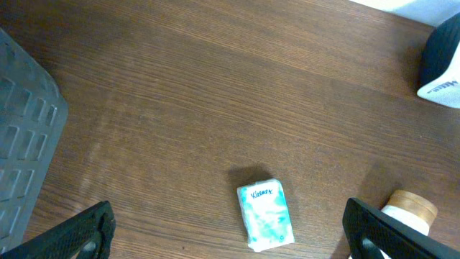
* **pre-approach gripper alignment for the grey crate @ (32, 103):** left: 183mm, up: 1mm
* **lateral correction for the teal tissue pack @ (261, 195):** right
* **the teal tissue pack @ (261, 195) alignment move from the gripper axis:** right: 36mm, down: 121mm
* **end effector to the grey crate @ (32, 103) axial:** 131mm
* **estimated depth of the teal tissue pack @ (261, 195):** 280mm
